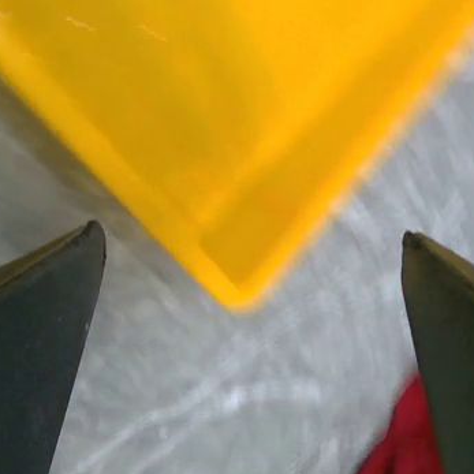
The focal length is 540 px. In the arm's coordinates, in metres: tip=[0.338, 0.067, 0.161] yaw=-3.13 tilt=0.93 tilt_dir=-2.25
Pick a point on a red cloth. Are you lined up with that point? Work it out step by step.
Red cloth: pixel (400, 470)
Where the gripper would land if it went straight down: (114, 182)
Error right in the picture ≈ 0.271 m
Error up in the picture ≈ -0.313 m
Picture right, in the arm's axes = (cos(yaw), sin(yaw)) = (cos(-3.13), sin(-3.13)) = (-1.000, -0.012)
Picture up, in the arm's axes = (-sin(yaw), cos(yaw)) = (0.012, -1.000)
Move = error right × picture right + error up × picture up = 0.271 × (-1.000, -0.012) + (-0.313) × (0.012, -1.000) = (-0.275, 0.310) m
Target = tip + move = (0.338, 0.067) + (-0.275, 0.310) = (0.063, 0.377) m
Distance to move = √((-0.275)² + 0.310²) = 0.414 m
Lined up (within 0.02 m)? 0.414 ≥ 0.02, so no
